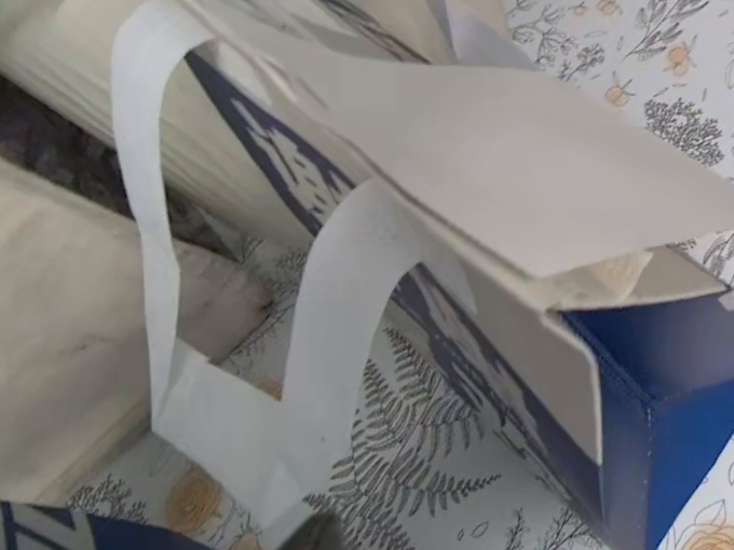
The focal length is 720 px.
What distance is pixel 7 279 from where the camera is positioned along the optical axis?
36.9 centimetres

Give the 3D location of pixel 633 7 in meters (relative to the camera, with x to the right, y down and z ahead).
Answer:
(0.168, -0.162, 0.436)

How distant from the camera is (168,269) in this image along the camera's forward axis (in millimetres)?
246

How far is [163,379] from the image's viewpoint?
0.877 ft

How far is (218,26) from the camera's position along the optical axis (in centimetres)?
15.9

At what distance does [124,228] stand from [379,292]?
0.237 m

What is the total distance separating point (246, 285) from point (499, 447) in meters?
0.165

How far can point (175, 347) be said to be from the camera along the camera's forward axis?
0.877 ft

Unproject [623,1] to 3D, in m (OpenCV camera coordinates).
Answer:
(0.162, -0.166, 0.440)

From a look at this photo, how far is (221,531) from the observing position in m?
0.414

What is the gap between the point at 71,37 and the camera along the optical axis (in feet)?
0.930

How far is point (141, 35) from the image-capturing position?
0.209 m

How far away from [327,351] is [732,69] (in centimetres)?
33.5

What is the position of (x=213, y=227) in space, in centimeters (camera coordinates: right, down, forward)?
(-7.6, -2.7, 43.8)

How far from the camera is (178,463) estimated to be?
1.436 ft

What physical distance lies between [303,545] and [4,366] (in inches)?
12.84
